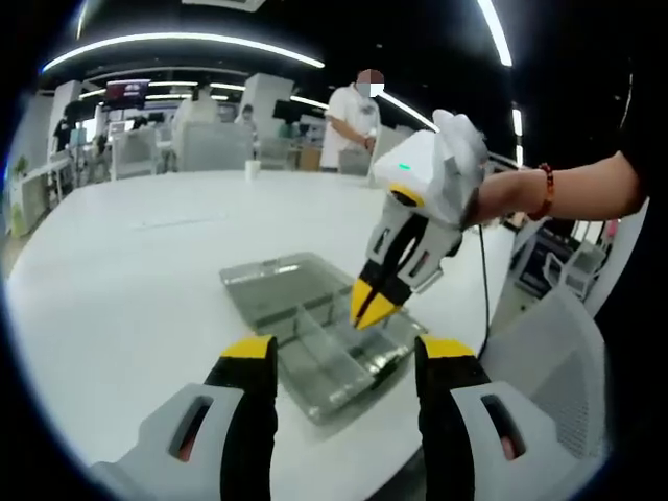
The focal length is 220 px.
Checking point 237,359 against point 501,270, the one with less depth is point 237,359.
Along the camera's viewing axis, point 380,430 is 15.6 centimeters out.
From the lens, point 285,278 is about 32.4 centimeters away.
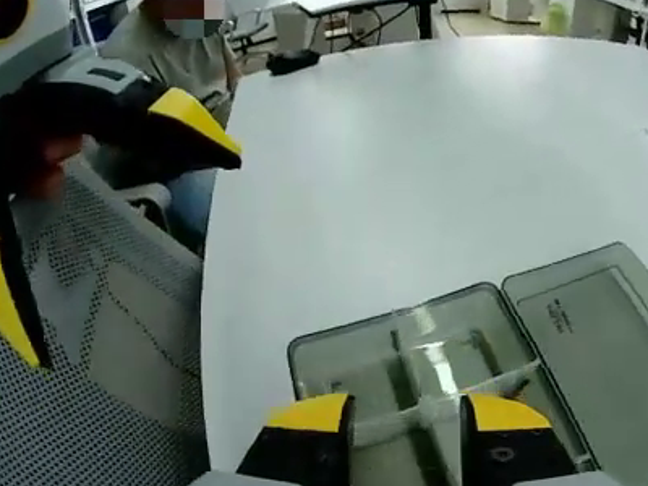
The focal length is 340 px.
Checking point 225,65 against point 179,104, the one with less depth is point 179,104.
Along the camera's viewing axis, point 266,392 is 20.5 centimeters out.
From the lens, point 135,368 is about 20.5 centimeters away.
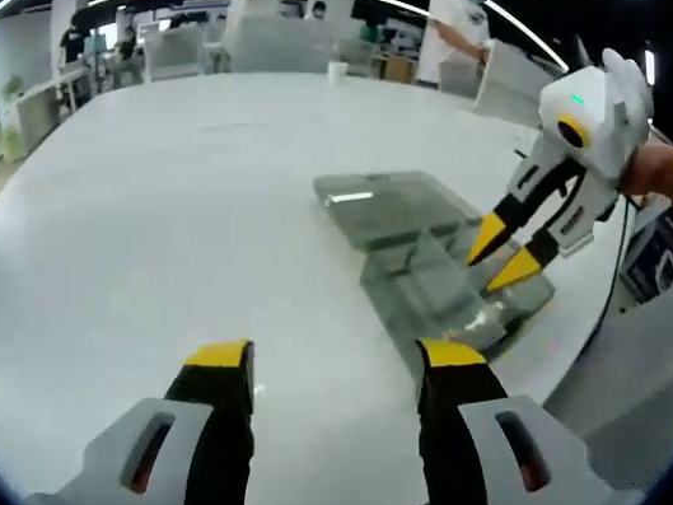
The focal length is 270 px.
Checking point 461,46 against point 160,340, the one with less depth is point 160,340.
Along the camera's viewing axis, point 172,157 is 33.9 centimeters out.
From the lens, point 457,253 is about 26.0 centimeters away.
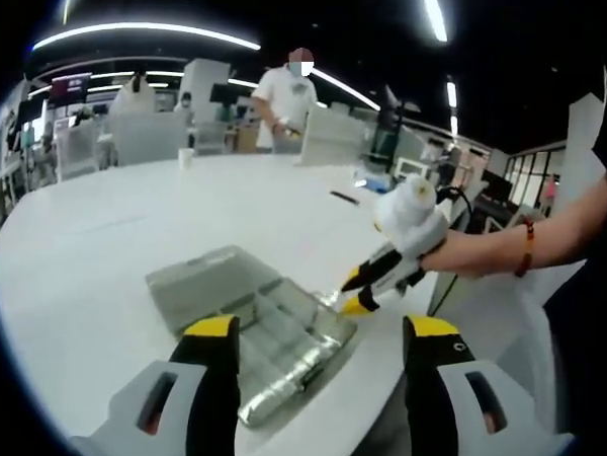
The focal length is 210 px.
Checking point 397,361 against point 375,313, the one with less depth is point 397,361.
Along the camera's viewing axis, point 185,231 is 40.4 centimeters out.
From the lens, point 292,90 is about 138.9 centimeters away.
